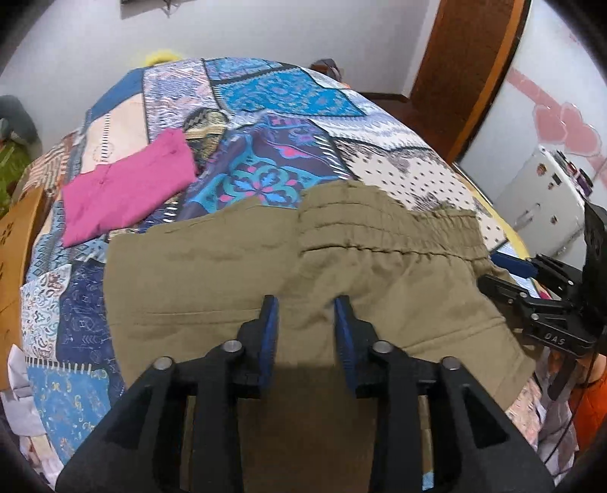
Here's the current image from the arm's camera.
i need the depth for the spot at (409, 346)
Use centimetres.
10.5 cm or so.
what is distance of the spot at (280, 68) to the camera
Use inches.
Looks like 18.2 in.
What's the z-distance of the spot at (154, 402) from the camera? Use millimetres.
45 mm from the camera.
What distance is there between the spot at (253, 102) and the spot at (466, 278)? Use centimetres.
roughly 43.1 cm
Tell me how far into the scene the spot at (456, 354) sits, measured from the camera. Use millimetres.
Maybe 101 mm.
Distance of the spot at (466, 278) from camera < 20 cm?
Yes
